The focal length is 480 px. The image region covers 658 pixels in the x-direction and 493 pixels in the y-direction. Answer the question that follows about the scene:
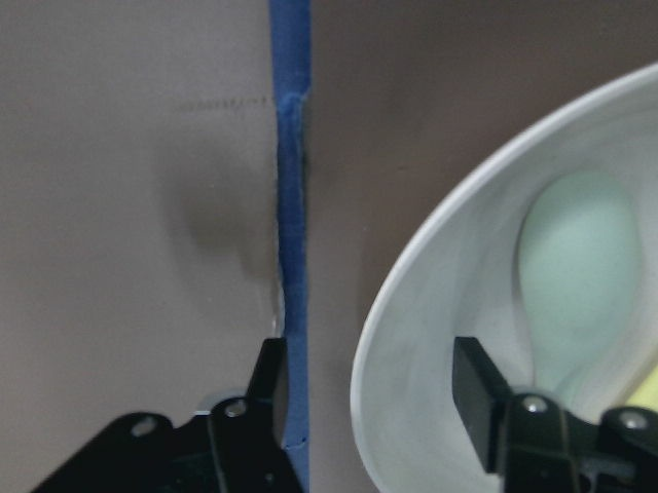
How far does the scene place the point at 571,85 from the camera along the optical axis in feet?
0.430

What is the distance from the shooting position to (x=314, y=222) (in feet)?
0.478

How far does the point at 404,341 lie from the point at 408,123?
65 mm

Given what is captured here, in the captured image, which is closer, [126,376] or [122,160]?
[122,160]

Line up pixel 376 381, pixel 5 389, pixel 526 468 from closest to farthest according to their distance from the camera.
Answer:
pixel 526 468 → pixel 376 381 → pixel 5 389

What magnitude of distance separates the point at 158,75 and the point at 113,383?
11.0 cm

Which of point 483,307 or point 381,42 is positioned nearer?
point 381,42

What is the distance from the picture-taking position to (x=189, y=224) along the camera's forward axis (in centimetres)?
14.3

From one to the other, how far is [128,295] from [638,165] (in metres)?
0.159

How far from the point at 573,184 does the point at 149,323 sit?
0.137m

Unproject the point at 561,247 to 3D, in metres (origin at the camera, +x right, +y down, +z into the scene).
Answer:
(0.062, 0.001, 0.133)

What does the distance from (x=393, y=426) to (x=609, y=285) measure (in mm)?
81

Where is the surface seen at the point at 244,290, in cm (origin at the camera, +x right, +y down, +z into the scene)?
(-3.0, 1.5, 15.6)

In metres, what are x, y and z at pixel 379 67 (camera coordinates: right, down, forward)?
(0.011, -0.046, 0.125)

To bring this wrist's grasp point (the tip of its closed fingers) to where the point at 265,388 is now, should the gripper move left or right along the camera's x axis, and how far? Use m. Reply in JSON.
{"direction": "left", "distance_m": 0.030}

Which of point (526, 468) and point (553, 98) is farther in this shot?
point (553, 98)

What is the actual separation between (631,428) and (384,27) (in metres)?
0.109

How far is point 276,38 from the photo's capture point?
0.394 feet

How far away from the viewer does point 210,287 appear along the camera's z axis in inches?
6.06

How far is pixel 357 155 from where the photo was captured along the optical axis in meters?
0.136

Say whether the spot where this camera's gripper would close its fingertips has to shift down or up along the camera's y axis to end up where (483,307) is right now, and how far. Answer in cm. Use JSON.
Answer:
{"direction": "up", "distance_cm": 1.8}

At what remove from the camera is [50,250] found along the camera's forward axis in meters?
0.144

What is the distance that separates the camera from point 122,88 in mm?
123

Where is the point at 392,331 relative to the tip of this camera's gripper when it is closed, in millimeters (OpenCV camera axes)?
(5, -13, -16)

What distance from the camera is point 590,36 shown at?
12.5cm

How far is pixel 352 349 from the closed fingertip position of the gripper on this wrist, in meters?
0.013

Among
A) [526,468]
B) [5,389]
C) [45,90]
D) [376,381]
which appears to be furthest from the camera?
[5,389]
